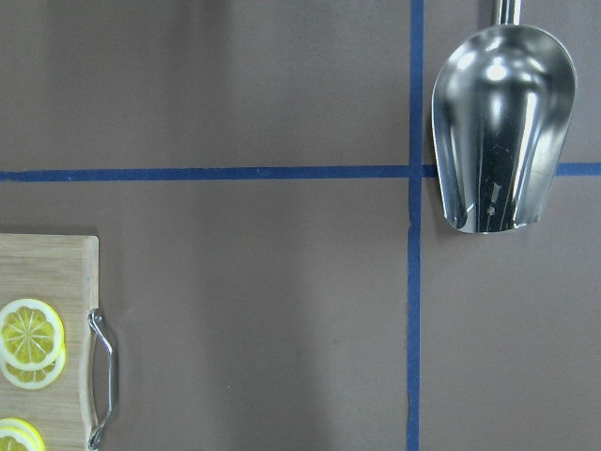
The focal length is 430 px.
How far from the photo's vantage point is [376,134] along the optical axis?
0.351 metres

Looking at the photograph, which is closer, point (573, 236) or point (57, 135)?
point (573, 236)

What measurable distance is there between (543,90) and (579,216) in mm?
105

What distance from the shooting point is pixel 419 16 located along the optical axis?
1.133ft

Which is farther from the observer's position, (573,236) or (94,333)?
(94,333)

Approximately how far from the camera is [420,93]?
34.7 centimetres

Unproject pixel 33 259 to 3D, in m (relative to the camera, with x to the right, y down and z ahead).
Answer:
(-0.223, 0.030, 0.360)

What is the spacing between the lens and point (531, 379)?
0.347m

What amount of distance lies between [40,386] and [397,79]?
15.22 inches

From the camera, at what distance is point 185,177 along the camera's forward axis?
364mm

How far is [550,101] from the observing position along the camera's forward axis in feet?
1.021

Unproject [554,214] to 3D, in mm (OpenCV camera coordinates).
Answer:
(199, -7, 342)

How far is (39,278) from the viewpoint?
36.0 centimetres

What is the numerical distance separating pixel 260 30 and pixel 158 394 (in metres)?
0.317

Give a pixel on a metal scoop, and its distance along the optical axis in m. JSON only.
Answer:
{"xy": [503, 122], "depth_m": 0.315}

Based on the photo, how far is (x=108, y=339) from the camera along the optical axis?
14.54 inches

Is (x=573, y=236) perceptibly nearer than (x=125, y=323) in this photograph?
Yes

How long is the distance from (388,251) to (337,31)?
0.599 ft
